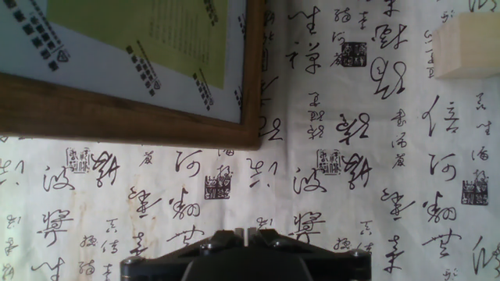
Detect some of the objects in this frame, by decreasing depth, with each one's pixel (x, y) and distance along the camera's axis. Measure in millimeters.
- light wooden block: [467, 45]; 374 mm
- wooden picture frame: [29, 108]; 177 mm

